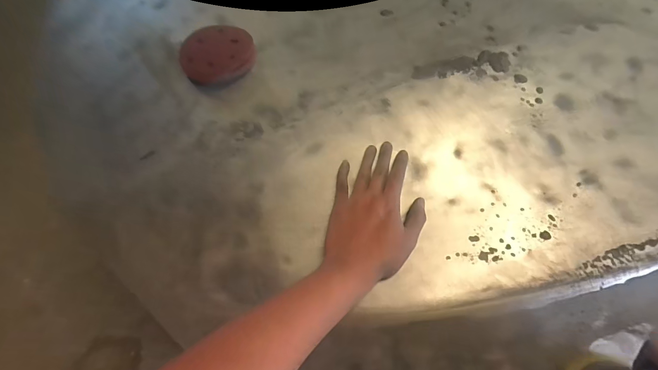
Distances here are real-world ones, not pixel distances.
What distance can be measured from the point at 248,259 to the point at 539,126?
46.4cm

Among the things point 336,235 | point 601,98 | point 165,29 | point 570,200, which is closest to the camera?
point 336,235

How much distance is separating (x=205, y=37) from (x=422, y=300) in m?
0.52

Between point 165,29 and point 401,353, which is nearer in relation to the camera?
point 401,353

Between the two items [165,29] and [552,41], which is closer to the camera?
[552,41]

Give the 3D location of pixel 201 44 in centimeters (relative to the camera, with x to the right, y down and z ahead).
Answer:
(-21.1, -23.4, 52.4)

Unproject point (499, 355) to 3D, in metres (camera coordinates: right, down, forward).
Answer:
(0.197, 0.197, 0.364)

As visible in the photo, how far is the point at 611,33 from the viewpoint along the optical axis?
541 millimetres

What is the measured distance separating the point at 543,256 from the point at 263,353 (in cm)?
34.2

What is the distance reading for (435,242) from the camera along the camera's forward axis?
40.0 cm

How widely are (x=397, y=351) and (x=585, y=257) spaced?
0.25 m

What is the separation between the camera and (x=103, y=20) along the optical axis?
24.89 inches

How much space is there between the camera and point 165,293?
432 mm

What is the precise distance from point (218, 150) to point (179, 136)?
6.7cm

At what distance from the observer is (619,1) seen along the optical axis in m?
0.58

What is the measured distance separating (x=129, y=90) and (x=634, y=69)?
836mm

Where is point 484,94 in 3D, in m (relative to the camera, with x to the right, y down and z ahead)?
(0.238, -0.139, 0.483)

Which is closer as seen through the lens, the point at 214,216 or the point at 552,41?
the point at 214,216

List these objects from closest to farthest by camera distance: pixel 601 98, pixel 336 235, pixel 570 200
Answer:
pixel 336 235 → pixel 570 200 → pixel 601 98

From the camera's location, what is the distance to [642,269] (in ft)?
1.22

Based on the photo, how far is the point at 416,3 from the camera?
1.898 ft

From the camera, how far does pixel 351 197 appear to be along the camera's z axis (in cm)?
41.1

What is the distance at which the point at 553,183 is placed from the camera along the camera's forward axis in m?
0.43
